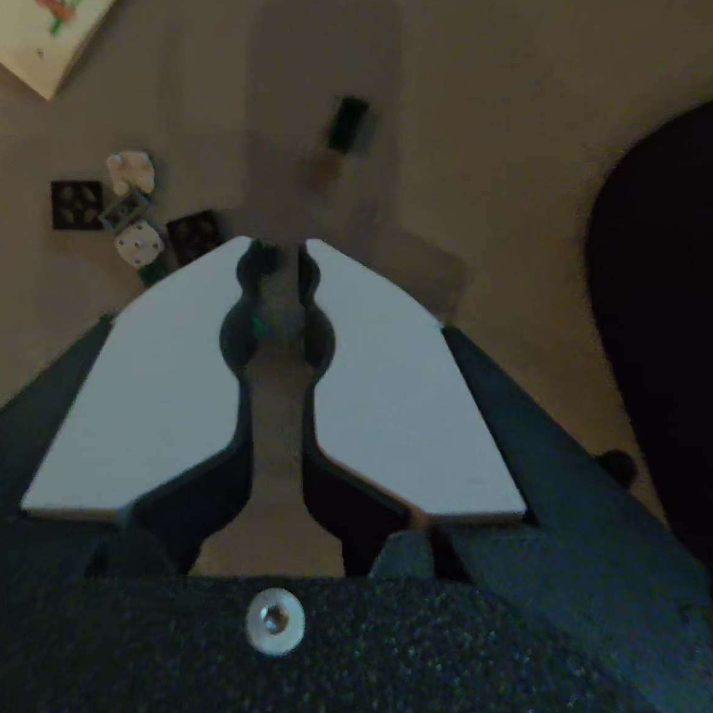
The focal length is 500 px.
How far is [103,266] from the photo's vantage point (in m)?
0.154

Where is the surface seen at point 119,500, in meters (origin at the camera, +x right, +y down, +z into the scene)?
(-0.031, 0.018, 0.064)

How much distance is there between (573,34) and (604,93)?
0.021 metres

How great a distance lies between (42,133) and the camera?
140 millimetres

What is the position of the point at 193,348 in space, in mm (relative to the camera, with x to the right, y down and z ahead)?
(-30, -2, 86)

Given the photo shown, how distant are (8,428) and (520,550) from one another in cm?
7.1

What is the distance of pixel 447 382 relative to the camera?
0.088 metres

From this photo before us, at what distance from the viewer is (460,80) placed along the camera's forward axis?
150 millimetres

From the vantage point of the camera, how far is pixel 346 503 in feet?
0.243

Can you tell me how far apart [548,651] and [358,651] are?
1.8cm

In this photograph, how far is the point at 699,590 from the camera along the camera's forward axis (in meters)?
0.195

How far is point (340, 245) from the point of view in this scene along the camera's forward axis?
16.1 centimetres

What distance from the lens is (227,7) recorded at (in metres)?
0.136

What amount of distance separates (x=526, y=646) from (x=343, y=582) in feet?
0.059

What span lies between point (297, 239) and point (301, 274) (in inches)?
1.78

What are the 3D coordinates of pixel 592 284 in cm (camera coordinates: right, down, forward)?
(7.4, -2.5, 17.1)

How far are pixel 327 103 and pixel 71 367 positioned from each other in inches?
4.51

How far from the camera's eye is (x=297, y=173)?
153mm
